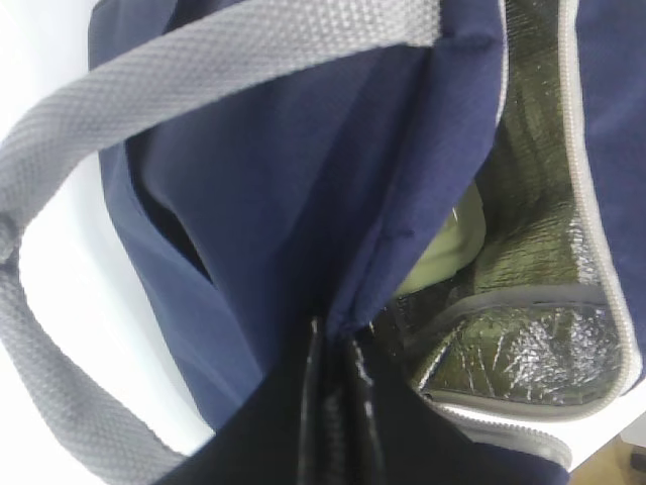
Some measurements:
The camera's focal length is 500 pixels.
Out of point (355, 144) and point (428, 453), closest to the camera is point (428, 453).
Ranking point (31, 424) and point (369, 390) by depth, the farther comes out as point (31, 424).
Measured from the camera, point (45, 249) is two hundred fifty-five millimetres away.
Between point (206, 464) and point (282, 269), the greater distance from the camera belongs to point (282, 269).
